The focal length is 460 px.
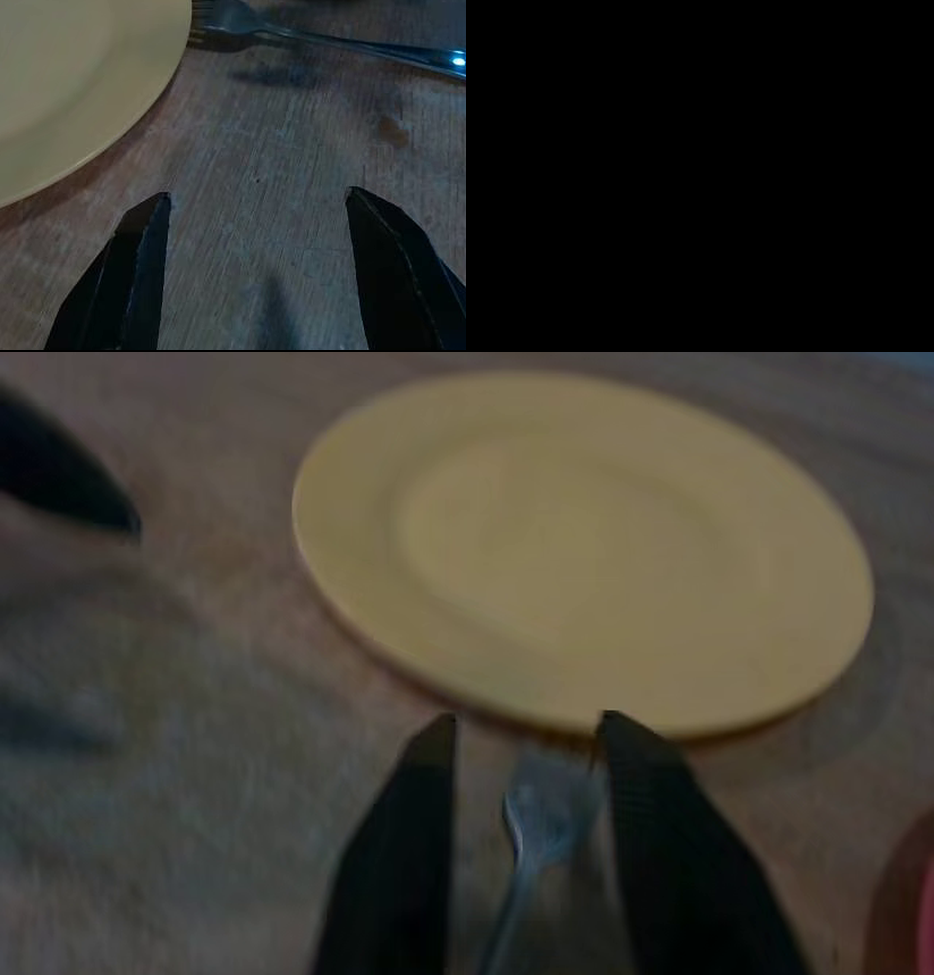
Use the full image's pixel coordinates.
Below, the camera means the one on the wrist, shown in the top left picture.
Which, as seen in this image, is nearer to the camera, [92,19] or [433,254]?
[433,254]

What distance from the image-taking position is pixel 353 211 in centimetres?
10.7

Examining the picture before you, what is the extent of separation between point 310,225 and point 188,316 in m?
0.05

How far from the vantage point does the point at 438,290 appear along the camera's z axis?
0.08 m

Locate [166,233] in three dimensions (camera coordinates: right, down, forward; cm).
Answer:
(-1.5, 1.3, 10.4)

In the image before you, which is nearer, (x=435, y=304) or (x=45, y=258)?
(x=435, y=304)

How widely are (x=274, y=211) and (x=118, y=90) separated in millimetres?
73

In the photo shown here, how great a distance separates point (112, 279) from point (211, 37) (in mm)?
157

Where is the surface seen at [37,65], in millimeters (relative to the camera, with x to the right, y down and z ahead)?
(-80, -45, 182)

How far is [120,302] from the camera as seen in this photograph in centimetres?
7.3

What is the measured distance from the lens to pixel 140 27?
0.19 meters

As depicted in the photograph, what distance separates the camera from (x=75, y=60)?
0.606 feet

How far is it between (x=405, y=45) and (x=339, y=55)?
35mm

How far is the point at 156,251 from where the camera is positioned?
0.10 m

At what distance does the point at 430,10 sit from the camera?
23.5cm

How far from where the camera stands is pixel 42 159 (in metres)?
0.15

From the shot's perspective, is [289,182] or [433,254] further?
[289,182]
